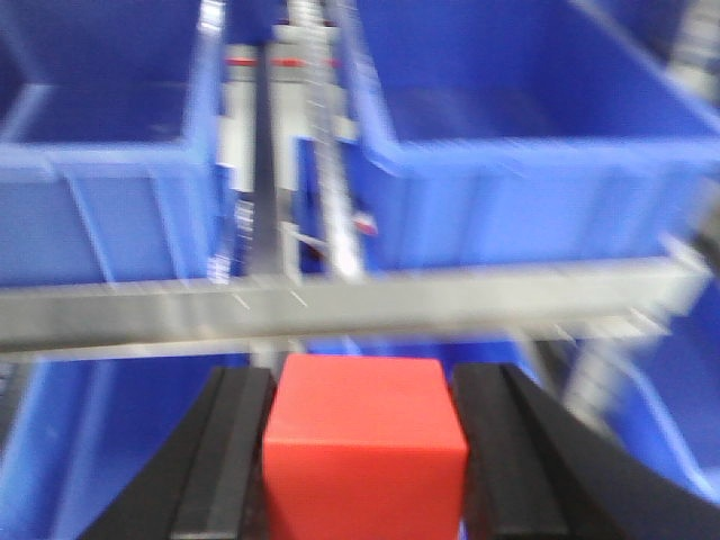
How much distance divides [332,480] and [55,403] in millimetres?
892

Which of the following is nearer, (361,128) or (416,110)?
(361,128)

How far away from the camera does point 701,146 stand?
52.3 cm

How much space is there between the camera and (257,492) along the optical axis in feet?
0.29

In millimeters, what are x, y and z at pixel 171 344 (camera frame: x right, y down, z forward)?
(-193, 96, 575)

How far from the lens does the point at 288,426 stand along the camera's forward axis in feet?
0.31

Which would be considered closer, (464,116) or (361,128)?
(361,128)

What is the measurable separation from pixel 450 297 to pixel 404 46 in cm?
47.5

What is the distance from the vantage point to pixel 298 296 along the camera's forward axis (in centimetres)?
56.1

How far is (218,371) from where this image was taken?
0.355 feet

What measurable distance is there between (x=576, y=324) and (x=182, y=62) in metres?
0.66

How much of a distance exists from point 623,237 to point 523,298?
12.2 centimetres

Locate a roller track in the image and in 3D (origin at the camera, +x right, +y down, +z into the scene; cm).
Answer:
[325,169], at (-4.1, -10.0, 67.5)

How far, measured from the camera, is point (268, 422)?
0.322 feet

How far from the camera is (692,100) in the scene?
58.4 cm

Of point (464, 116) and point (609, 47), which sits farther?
point (464, 116)

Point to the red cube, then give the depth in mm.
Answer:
[367,446], 91 mm

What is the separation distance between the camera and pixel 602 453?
0.08 m

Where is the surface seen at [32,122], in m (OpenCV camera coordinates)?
(-0.470, -0.186, 0.806)
